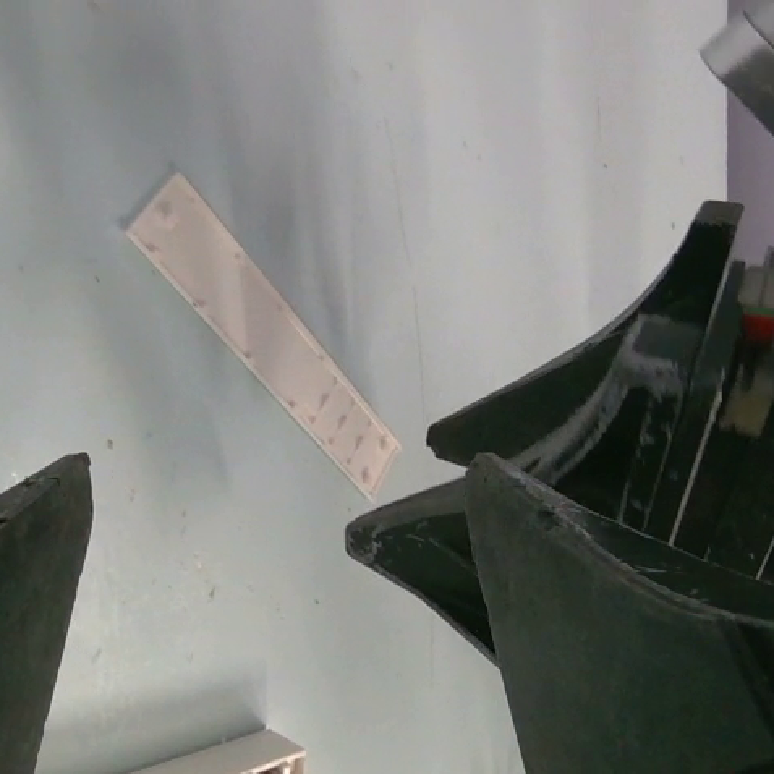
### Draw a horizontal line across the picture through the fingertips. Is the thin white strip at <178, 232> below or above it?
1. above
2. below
1

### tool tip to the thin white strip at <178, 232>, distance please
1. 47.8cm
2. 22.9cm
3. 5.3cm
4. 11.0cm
4

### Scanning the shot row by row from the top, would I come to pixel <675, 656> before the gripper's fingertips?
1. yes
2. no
2

